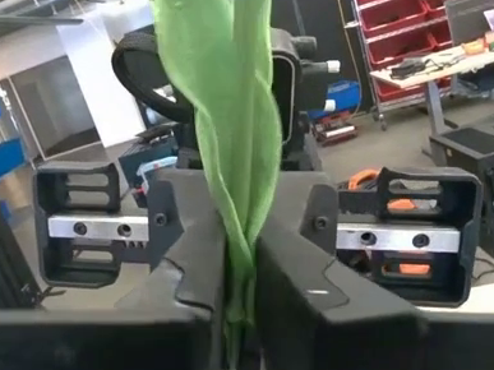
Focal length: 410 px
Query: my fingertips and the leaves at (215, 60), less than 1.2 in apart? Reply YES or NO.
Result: NO
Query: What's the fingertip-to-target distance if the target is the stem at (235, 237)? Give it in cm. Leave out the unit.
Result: 2.3
